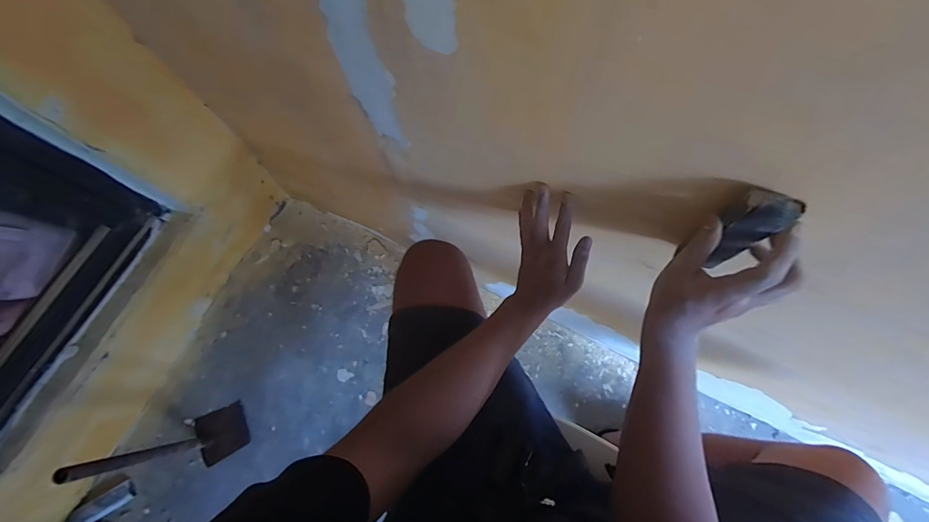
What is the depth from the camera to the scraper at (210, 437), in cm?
84.6
